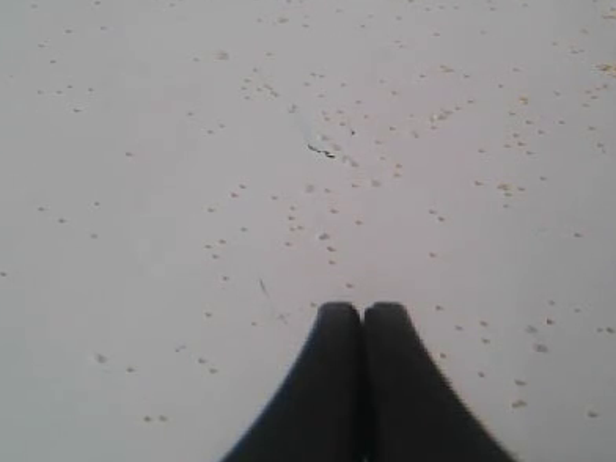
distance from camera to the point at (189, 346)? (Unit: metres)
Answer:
0.274m.
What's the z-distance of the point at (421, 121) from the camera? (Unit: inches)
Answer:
12.9in.
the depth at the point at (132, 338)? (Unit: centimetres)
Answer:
27.9cm.
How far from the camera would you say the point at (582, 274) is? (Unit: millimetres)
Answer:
269mm.
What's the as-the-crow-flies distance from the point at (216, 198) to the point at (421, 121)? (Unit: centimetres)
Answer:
9.3cm.
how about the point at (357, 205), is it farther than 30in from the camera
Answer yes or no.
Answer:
No.
